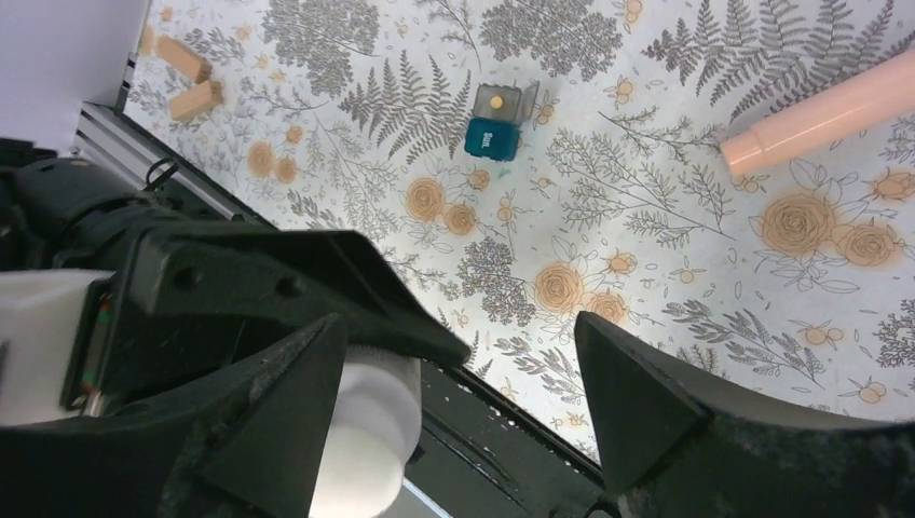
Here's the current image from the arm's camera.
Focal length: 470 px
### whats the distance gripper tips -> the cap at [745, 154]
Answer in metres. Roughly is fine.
around 0.26 meters

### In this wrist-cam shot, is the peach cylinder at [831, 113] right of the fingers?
yep

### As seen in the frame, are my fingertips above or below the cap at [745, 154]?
below

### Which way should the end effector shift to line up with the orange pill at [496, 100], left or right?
right

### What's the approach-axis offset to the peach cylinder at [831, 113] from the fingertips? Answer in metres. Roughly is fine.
around 0.17 meters

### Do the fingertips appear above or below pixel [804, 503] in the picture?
above

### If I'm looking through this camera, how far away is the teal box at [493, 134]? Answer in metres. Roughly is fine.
around 0.38 meters

